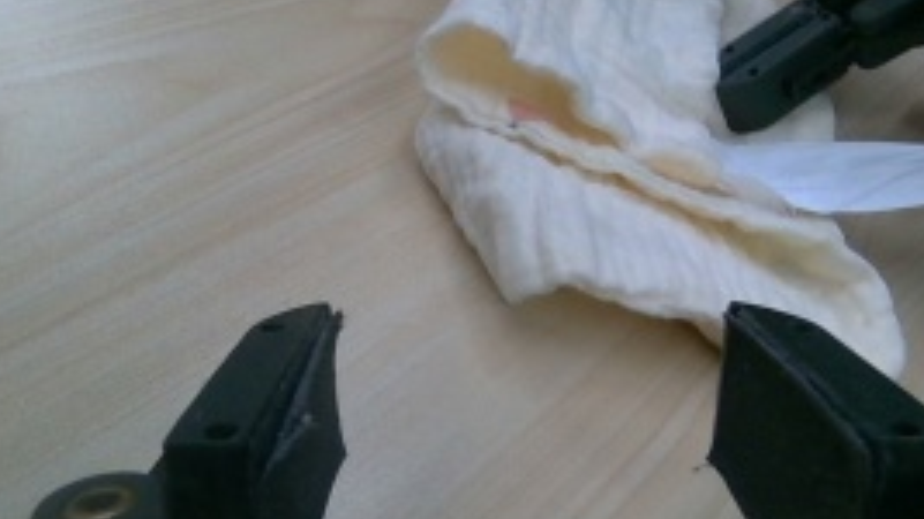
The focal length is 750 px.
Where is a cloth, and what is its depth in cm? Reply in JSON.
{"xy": [593, 167], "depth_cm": 21.6}
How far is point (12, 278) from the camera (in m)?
0.166
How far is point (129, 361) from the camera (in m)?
0.162
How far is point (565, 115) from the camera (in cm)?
22.2
